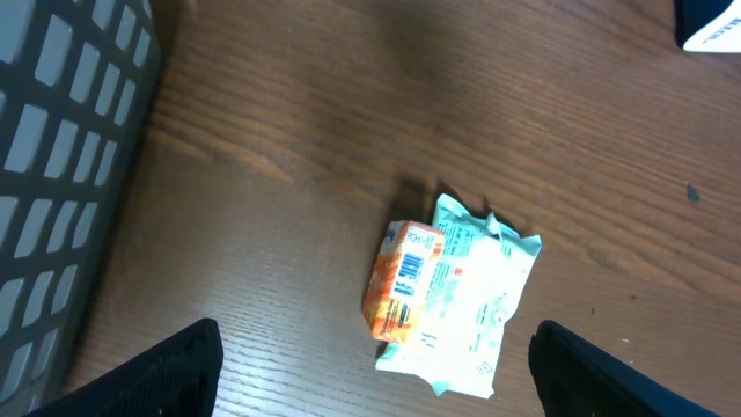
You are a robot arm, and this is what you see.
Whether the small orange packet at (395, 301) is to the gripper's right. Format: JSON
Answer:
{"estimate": true}
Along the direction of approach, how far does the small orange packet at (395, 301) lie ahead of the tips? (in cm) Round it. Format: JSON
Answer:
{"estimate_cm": 11}
